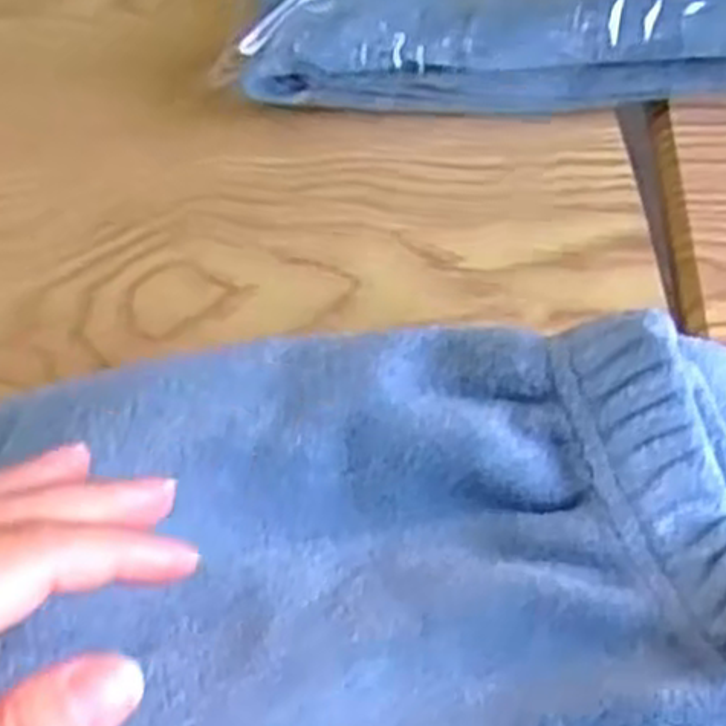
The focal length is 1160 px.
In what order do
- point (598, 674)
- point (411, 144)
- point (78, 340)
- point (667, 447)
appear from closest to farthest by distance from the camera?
point (598, 674), point (667, 447), point (78, 340), point (411, 144)

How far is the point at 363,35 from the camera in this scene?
0.491 meters

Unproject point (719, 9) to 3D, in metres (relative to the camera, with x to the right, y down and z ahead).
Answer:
(0.146, -0.144, 0.477)

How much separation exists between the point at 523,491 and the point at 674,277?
177 millimetres

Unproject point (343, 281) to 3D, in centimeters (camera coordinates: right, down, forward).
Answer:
(-0.8, -3.2, 46.7)

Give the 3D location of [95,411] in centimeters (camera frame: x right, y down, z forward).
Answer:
(-8.2, 1.5, 35.4)

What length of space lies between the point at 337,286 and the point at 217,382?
122 millimetres

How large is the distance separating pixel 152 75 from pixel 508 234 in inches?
7.33

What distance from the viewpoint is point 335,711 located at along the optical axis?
0.963ft

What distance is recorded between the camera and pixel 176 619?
1.035 feet

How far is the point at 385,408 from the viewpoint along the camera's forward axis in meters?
0.343

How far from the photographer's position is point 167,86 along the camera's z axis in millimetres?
537

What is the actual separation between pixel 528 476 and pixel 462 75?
0.230m

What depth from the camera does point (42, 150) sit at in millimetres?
521

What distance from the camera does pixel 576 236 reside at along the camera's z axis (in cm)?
47.9

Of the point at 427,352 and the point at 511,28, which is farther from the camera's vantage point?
the point at 511,28

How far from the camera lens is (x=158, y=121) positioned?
525 mm

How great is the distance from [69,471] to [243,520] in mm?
59

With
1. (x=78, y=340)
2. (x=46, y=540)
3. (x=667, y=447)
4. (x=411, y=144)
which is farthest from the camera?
(x=411, y=144)

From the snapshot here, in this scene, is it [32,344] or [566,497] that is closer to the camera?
[566,497]

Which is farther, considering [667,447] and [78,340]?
[78,340]

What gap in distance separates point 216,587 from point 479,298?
0.187m

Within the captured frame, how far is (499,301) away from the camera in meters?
0.459
